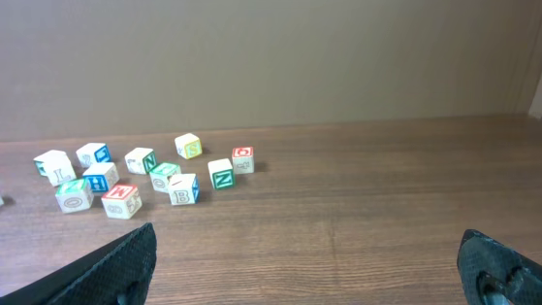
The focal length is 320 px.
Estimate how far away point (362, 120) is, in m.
0.650
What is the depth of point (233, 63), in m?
0.576
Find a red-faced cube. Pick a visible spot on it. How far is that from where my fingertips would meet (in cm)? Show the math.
Where the fingertips would meet: at (306, 245), depth ≈ 9.5 cm
Red-faced cube: at (121, 201), depth ≈ 38.1 cm
Ahead = object depth − fingertip depth = 38.1 − 9.5 = 28.6 cm
Right of the fingertips ≈ -22.6 cm
Down from the fingertips ≈ 5.3 cm
Distance = √(ahead² + right² + down²) = √(28.6² + (-22.6)² + 5.3²) = 36.8 cm
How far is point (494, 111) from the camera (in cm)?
66.6
